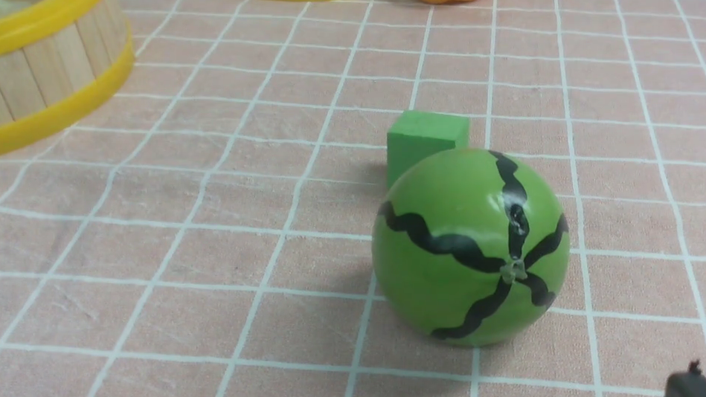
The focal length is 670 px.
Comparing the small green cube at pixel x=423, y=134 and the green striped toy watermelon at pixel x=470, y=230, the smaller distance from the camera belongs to the green striped toy watermelon.
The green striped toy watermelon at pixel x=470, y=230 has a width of 6.3 centimetres.
